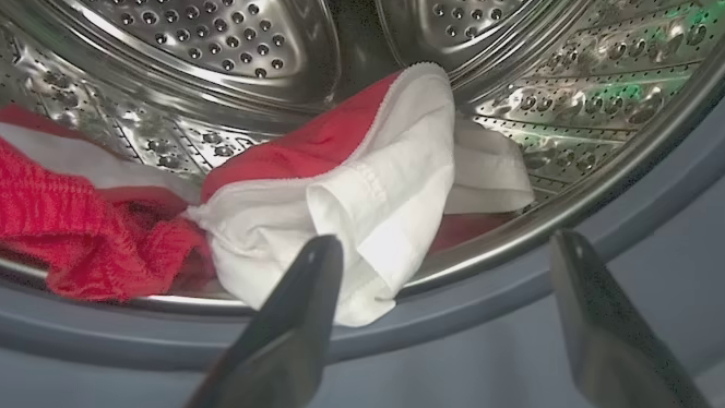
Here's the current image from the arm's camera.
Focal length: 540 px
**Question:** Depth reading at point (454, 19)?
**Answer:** 43.4 cm

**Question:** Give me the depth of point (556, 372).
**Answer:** 16.7 cm

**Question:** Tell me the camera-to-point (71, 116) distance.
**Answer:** 38.8 cm

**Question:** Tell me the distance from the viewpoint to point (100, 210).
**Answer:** 18.2 cm

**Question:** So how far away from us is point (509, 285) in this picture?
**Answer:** 20.2 cm

